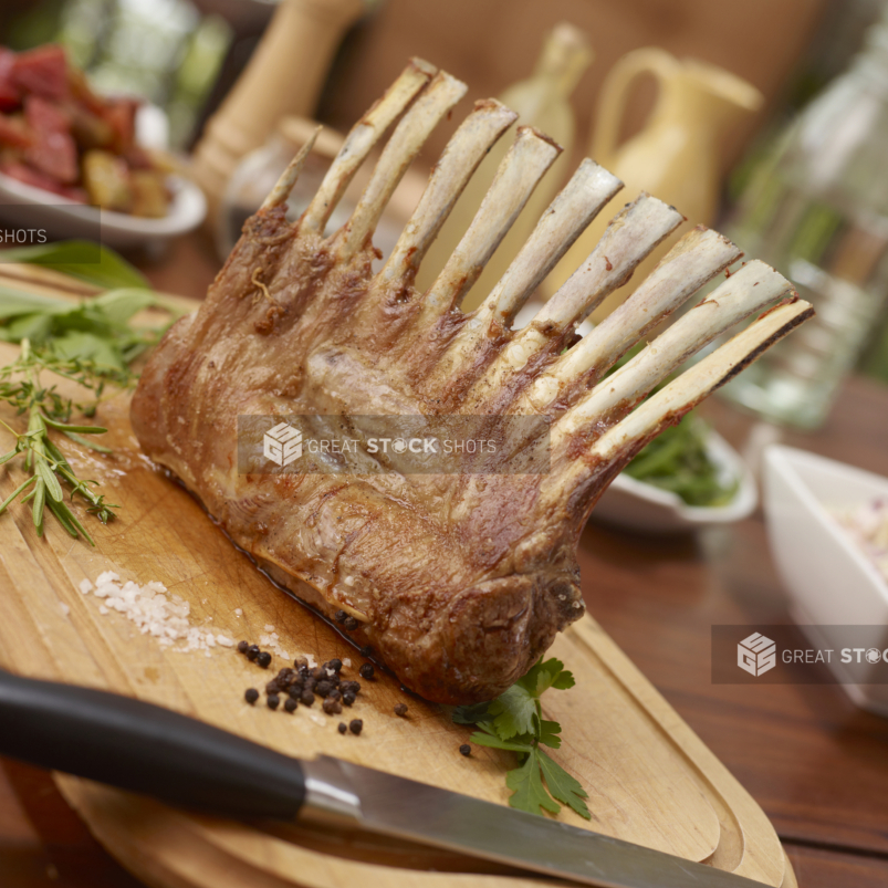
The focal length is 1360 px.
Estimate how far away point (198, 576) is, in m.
0.474
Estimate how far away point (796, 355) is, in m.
0.876
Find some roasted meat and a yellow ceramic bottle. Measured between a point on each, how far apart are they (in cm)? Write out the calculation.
Roasted meat: at (439, 362), depth ≈ 48.7 cm
Yellow ceramic bottle: at (542, 117), depth ≈ 71.9 cm
Offset across the image ≈ 15.6 cm
Depth offset = 71.9 - 48.7 = 23.2 cm
Distance = sqrt(offset across the image^2 + depth offset^2) = sqrt(15.6^2 + 23.2^2) = 28.0 cm
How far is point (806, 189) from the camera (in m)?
0.849
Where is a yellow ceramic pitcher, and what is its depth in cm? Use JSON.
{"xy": [664, 147], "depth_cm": 74.3}
